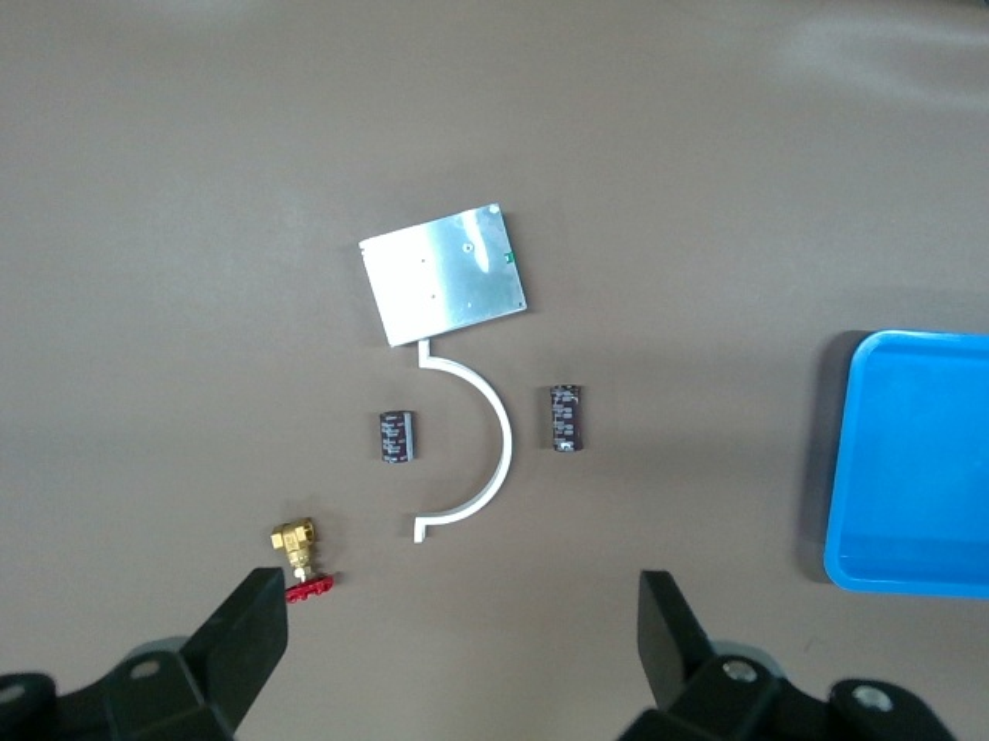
[INFO] TCP centering move for the silver metal plate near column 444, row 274 (centimetres): left: 4.0, up: 12.1
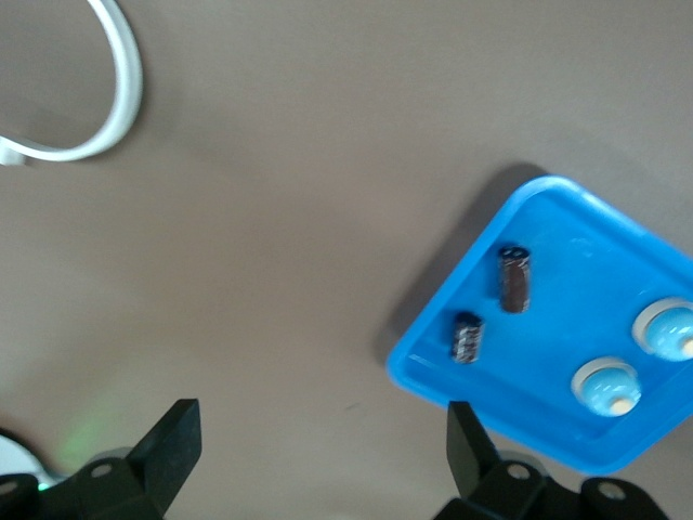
[INFO] TCP centering move for the white hook (centimetres): left: 28.9, up: 14.5
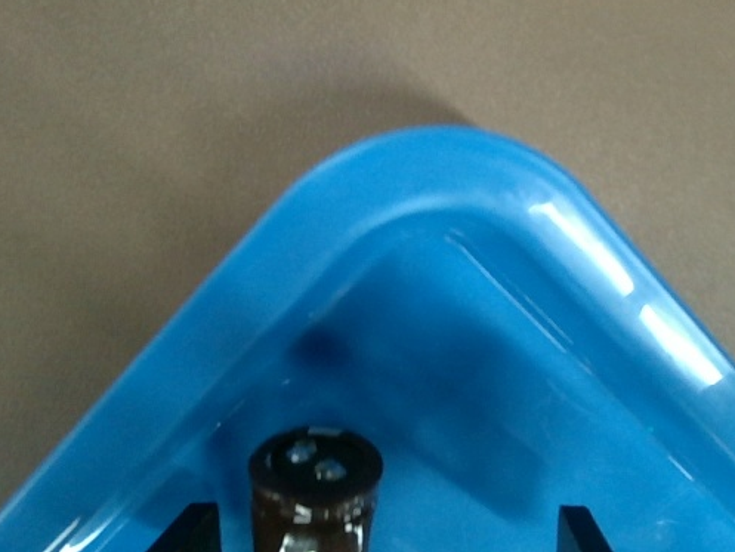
[INFO] TCP centering move for the dark cylinder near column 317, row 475 (centimetres): left: 1.3, up: 3.2
